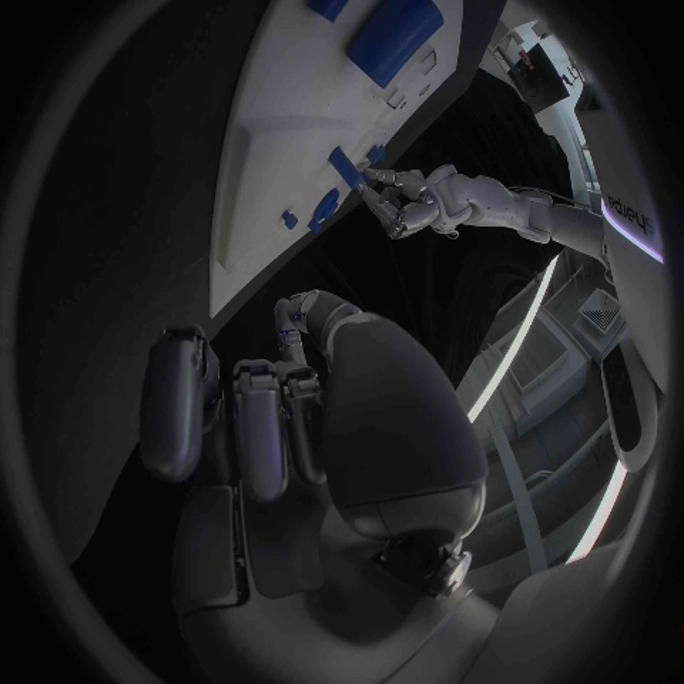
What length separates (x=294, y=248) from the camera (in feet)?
1.330

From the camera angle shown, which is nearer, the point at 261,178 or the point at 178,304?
the point at 261,178

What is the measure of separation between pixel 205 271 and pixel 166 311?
48 mm

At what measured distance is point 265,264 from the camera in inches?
11.46

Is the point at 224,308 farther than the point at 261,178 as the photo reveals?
Yes

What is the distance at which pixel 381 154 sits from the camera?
259mm

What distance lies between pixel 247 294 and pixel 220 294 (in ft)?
0.458

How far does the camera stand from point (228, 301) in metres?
0.246

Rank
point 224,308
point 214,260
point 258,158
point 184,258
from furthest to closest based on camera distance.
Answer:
point 224,308 > point 214,260 > point 184,258 > point 258,158

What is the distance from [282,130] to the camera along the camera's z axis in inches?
3.21

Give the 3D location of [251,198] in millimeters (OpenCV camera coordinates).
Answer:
(-56, -76, 107)

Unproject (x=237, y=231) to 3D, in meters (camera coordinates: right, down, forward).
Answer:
(-0.072, -0.064, 0.120)

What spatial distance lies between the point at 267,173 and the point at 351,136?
12.0 cm

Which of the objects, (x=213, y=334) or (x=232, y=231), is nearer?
(x=232, y=231)

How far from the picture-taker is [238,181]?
8.7cm

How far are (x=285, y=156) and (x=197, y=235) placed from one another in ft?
0.253

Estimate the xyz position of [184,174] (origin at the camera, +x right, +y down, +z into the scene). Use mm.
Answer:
(-78, -69, 66)

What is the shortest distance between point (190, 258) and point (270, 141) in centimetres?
9.3

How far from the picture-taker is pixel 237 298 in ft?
0.979

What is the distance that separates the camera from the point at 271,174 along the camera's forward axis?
106 mm

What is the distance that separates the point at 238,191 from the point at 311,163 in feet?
0.266

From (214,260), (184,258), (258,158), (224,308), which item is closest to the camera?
(258,158)

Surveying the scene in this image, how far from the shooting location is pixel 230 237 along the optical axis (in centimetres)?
11.8
